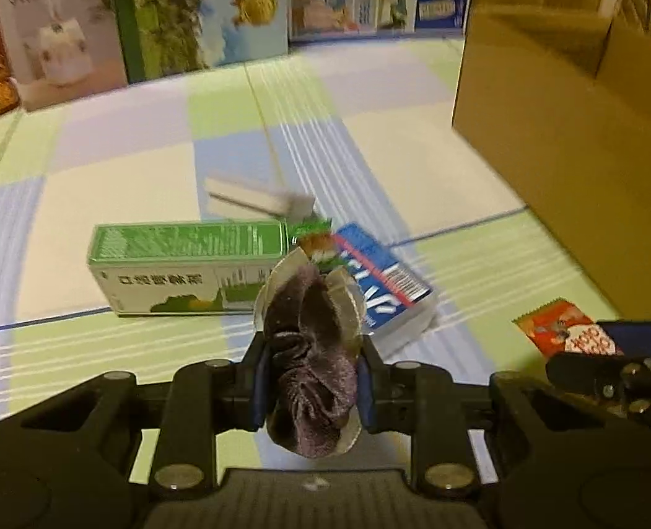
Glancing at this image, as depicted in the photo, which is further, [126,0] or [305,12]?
[305,12]

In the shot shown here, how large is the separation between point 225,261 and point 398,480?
0.196 metres

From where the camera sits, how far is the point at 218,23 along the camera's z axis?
0.470 meters

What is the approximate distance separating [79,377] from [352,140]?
0.993 ft

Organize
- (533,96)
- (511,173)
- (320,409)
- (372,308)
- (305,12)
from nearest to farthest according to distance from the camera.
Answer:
(320,409)
(372,308)
(533,96)
(511,173)
(305,12)

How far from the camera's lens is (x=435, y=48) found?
57.7cm

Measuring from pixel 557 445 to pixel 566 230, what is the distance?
0.970 ft

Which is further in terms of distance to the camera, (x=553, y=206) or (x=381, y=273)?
(x=553, y=206)

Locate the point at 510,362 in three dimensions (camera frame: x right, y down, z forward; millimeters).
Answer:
(113, 61, 263)

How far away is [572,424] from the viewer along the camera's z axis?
79 mm

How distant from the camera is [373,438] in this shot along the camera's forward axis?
0.753 feet

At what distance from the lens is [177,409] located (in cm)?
8.2

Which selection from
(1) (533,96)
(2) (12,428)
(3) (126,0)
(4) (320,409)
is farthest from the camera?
(3) (126,0)

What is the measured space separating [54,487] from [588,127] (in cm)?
32.5

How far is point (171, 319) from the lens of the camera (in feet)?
0.916

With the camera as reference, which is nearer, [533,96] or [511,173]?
[533,96]

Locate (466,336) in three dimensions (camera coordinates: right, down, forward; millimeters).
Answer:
(88, 45, 277)

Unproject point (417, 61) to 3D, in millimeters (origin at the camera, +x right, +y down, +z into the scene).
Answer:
(119, -258, 544)

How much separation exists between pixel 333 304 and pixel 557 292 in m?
0.229

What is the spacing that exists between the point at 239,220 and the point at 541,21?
0.337 meters

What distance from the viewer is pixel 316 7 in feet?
1.740

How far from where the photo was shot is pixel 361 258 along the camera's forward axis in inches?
10.99

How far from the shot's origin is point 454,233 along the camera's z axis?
339mm
